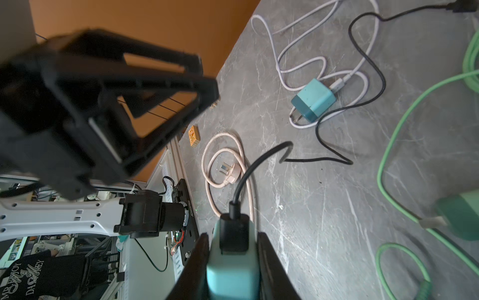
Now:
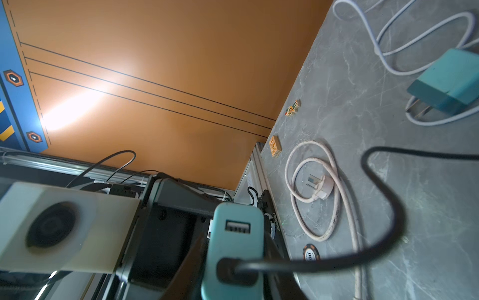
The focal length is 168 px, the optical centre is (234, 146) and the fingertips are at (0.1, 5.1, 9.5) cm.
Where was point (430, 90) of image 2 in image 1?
[302, 104]
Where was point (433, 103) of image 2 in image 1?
[303, 113]
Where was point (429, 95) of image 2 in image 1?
[301, 107]
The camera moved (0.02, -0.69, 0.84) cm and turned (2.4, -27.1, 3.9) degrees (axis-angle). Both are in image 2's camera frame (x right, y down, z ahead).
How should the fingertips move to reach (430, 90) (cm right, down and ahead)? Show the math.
Match in image 1: (302, 104)
Lens distortion: small
With the camera's turn undone = (302, 104) rotated by (-2.4, 27.1, -3.9) degrees = (421, 86)
Parallax in x = 421 - 430 = -9 px, too small to triangulate
Estimated depth ≈ 16.6 cm
Right of the camera ≈ 19.5 cm
Down from the camera ≈ -5.1 cm
From the fingertips = (right, down, depth) - fingertips = (19.5, -5.1, 16.6) - (0.1, 5.1, 9.5) = (19.4, -10.2, 7.1) cm
Would the fingertips close on that exact spot? no
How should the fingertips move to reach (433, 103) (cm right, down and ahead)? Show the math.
Match in image 1: (303, 113)
Lens distortion: small
With the camera's turn undone = (303, 113) rotated by (-2.4, 27.1, -3.9) degrees = (425, 98)
Parallax in x = 425 - 433 = -8 px, too small to triangulate
Estimated depth ≈ 16.2 cm
Right of the camera ≈ 19.3 cm
Down from the camera ≈ -3.9 cm
From the fingertips = (right, down, depth) - fingertips = (19.3, -3.9, 16.2) - (0.1, 5.1, 9.5) = (19.2, -9.0, 6.7) cm
Would the fingertips close on that exact spot? no
